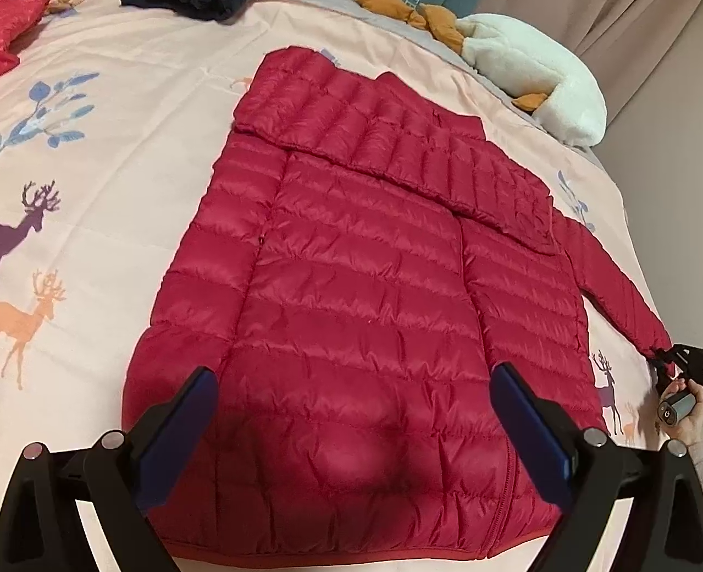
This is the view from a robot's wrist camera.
[request] I'm wondering how far the white plush toy near (535,63) is from the pink deer-print bedspread near (111,147). Report lengths in cm. A rough figure will do.
[reply] About 88cm
[request] From the camera, how far is the white plush toy near (535,63)? Report lengths in cm. A rough figure will do.
[reply] About 60cm
[request] Is pixel (175,518) more distant from the camera than 4.8cm? True or false?
[reply] True
